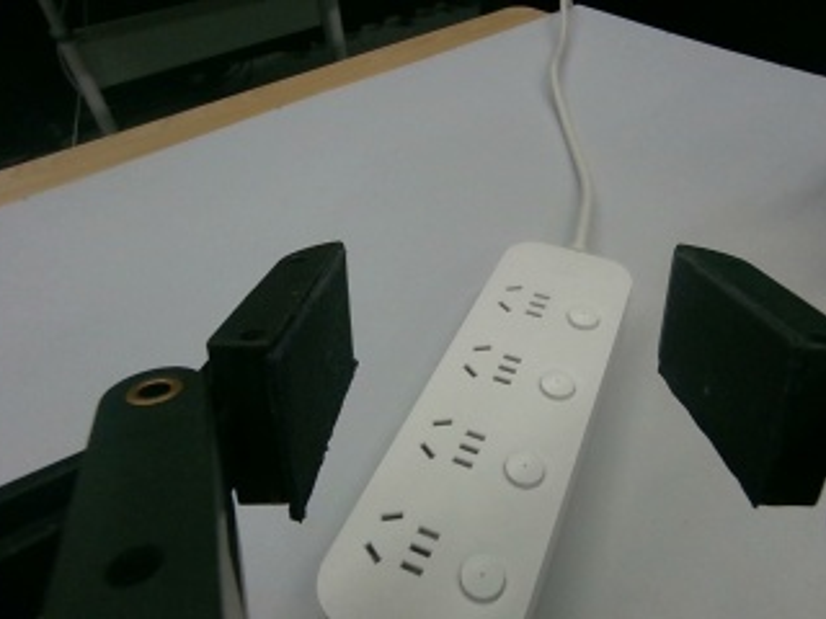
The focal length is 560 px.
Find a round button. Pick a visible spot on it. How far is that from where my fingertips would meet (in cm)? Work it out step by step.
Where the fingertips would meet: at (517, 319), depth ≈ 11.2 cm
Round button: at (481, 571), depth ≈ 18.1 cm
Ahead = object depth - fingertip depth = 18.1 - 11.2 = 6.9 cm
Right of the fingertips ≈ -0.5 cm
Down from the fingertips ≈ 8.3 cm
Total distance = √(ahead² + right² + down²) = √(6.9² + (-0.5)² + 8.3²) = 10.8 cm
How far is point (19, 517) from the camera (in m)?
0.067
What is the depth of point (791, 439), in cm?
7.8
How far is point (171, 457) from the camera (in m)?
0.061
